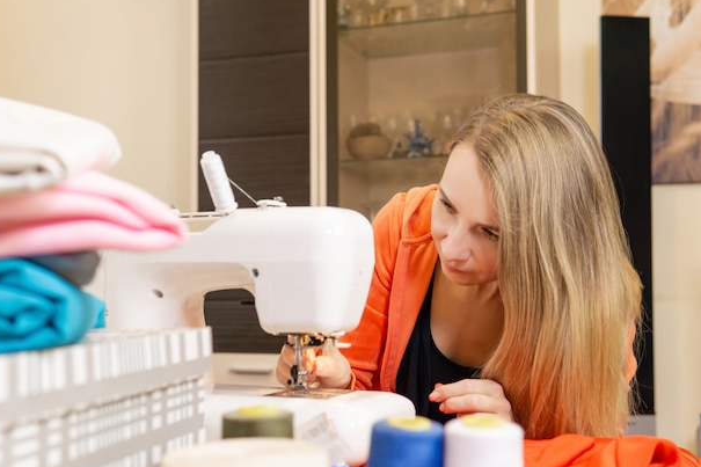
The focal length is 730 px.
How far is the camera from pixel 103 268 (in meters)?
0.95

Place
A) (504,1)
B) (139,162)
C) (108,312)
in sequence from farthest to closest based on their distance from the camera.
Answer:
(139,162)
(504,1)
(108,312)

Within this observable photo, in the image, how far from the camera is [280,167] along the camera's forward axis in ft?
8.00

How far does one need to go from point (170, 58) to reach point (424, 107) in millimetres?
1084

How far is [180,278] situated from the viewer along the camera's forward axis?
93 centimetres

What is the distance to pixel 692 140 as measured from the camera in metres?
2.49

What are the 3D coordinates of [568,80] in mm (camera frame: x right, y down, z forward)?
(768, -540, 2579)

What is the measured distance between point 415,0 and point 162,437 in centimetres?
219

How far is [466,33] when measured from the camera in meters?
2.46

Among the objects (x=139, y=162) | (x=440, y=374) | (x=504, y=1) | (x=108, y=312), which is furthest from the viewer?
(x=139, y=162)

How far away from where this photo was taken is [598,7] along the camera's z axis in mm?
2570

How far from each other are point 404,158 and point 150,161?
102cm

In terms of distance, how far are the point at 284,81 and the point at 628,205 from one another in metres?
1.16

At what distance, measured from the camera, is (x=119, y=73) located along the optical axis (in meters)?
2.78

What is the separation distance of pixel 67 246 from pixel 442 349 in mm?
929

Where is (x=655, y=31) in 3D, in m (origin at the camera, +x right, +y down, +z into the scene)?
(1.04, -0.69, 2.50)

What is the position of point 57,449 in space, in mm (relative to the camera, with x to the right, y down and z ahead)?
(-175, 129, 436)

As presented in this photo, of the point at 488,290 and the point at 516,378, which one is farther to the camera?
the point at 488,290

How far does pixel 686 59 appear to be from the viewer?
248 centimetres

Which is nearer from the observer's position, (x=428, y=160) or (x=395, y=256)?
(x=395, y=256)

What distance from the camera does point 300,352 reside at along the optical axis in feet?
3.00

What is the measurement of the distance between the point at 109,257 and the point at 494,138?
1.77ft

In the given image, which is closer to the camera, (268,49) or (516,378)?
(516,378)
